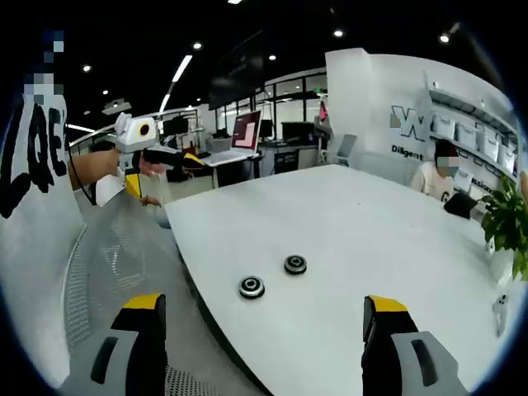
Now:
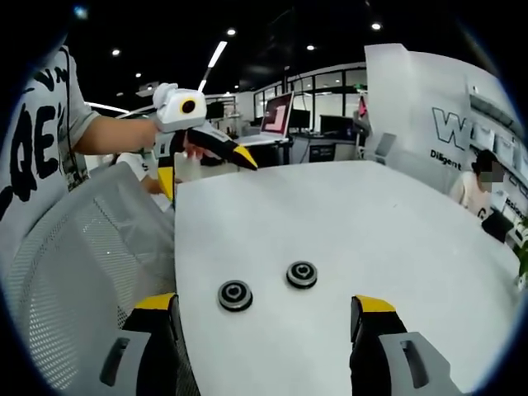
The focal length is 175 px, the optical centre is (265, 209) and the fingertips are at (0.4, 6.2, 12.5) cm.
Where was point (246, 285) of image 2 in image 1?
[259, 278]
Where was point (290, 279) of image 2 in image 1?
[287, 268]
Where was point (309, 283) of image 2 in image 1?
[302, 269]
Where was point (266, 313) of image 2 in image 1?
[277, 298]
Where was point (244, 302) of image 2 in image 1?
[259, 291]
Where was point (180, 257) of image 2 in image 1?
[191, 265]
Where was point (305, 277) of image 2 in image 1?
[298, 266]
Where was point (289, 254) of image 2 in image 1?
[281, 251]
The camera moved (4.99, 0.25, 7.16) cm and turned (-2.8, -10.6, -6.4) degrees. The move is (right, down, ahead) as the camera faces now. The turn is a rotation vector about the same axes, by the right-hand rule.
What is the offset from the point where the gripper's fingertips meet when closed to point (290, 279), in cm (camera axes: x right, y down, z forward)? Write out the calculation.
Match in image 1: (287, 268)
Lens distortion: small
Without the rotation = (287, 268) rotated by (2.8, 10.6, 6.4) degrees = (314, 265)
Disparity in x = 314 − 290 = 24 px
Pixels from centre = 314 − 265 = 49 px
Depth = (focal length × move right − pixels from centre × move ahead) ÷ disparity = (175 × 4.99 − 49 × 7.16) ÷ 24 = (873.25 − 350.84) ÷ 24 = 522.41 ÷ 24 = 21.8 cm
Right of the camera ≈ 3.3 cm
Down from the camera ≈ 9.3 cm
Offset = (right, down, depth) − fingertips = (3.3, 9.3, 21.8) − (0.4, 6.2, 12.5) = (2.9, 3.1, 9.3) cm
Between the fingers? no
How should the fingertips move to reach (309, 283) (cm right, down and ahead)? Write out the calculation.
Match in image 1: (302, 269)
Lens distortion: too large to triangulate
Depth by eye ≈ 20.8 cm
Right of the camera ≈ 5.7 cm
Down from the camera ≈ 9.6 cm
Offset = (right, down, depth) − fingertips = (5.7, 9.6, 20.8) − (0.4, 6.2, 12.5) = (5.3, 3.4, 8.3) cm
Between the fingers? no
